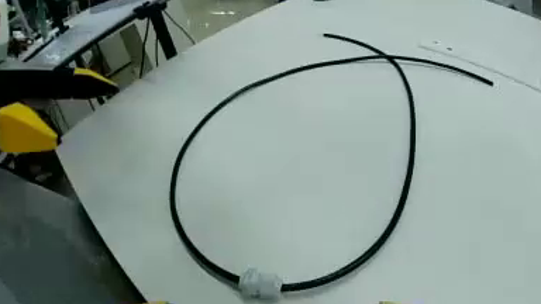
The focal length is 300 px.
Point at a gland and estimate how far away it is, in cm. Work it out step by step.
Position in the image: (259, 285)
Edges: (238, 285), (281, 285)
Size in the image = 281 - 238 = 43 px
True size ≈ 3.3 cm
Distance = focal length × true size / size in the image = 300 × 3.3 / 43 = 23.0 cm
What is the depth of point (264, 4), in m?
3.12
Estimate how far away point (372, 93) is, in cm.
38.2
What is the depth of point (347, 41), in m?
0.51
